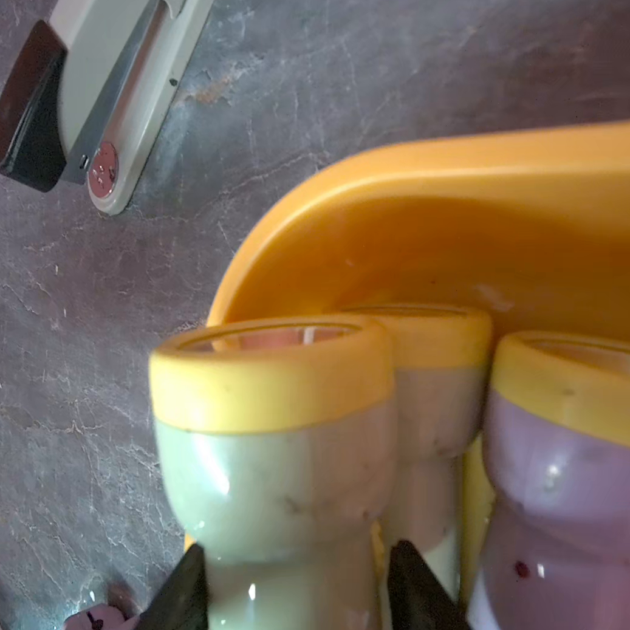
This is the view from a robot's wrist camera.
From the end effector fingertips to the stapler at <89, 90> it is 20.0 cm.
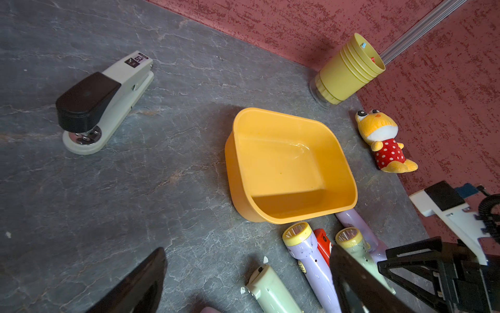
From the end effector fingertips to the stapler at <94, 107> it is 19.3 cm.
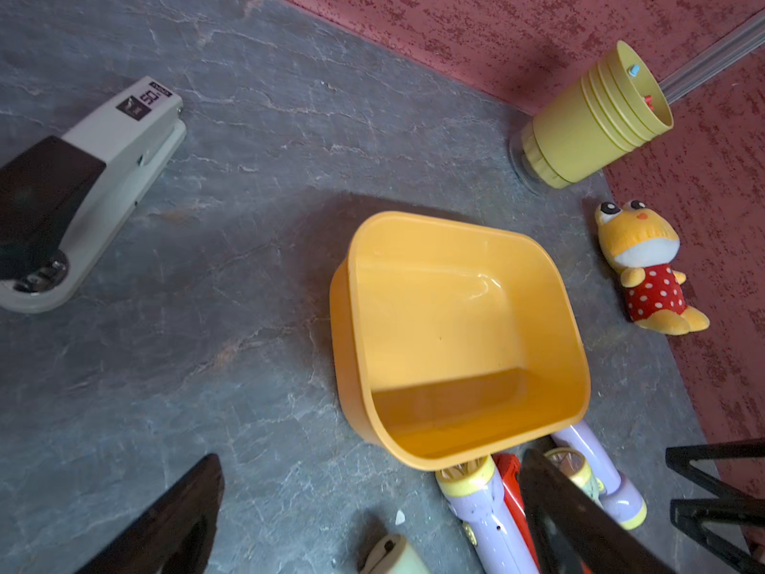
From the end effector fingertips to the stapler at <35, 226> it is 17.1 cm.
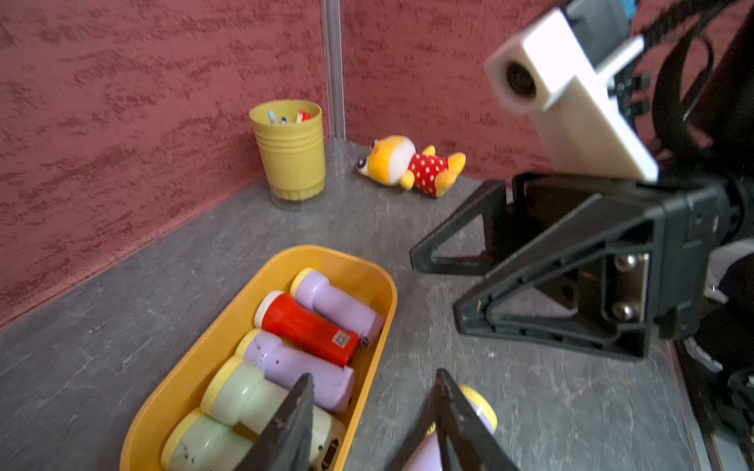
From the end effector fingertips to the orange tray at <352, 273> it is 24.8 cm.
